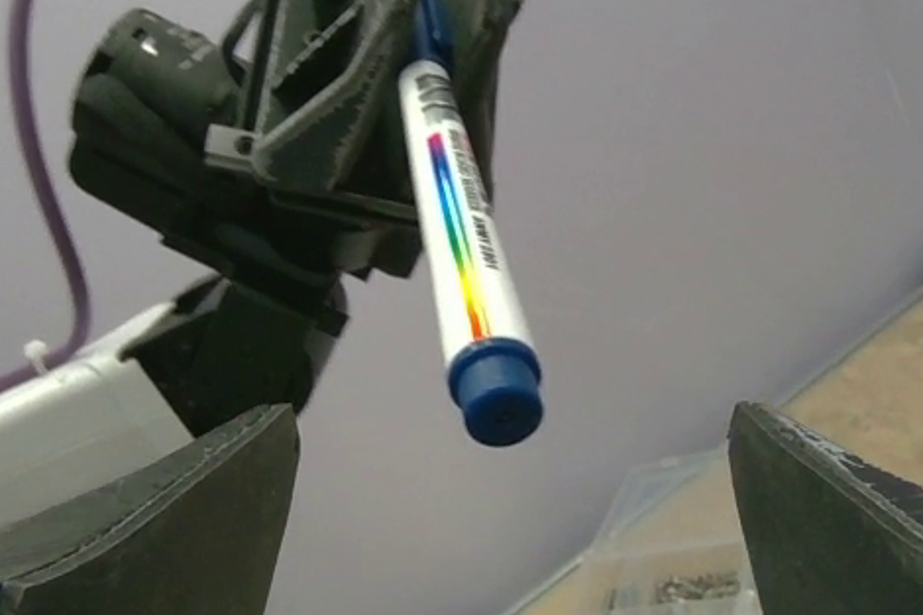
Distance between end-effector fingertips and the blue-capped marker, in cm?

6.2

